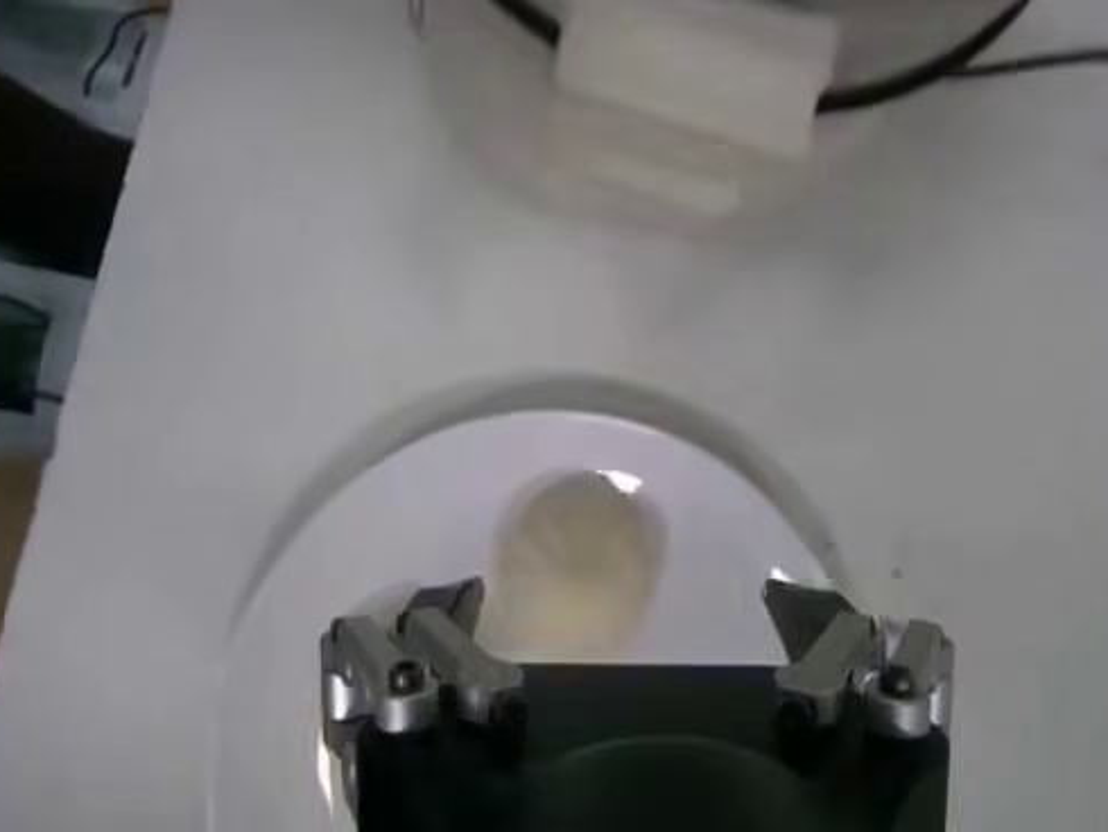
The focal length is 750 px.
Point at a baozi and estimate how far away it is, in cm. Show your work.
Location: (582, 561)
Edge pixels: (498, 552), (655, 587)
Size in the image = √((655 - 498)² + (587 - 552)²) = 161 px
Real size ≈ 8.3 cm
Depth = focal length × real size / size in the image = 750 × 8.3 / 161 = 38.7 cm
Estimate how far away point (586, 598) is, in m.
0.38
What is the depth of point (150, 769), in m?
0.35
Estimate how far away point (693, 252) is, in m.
0.42
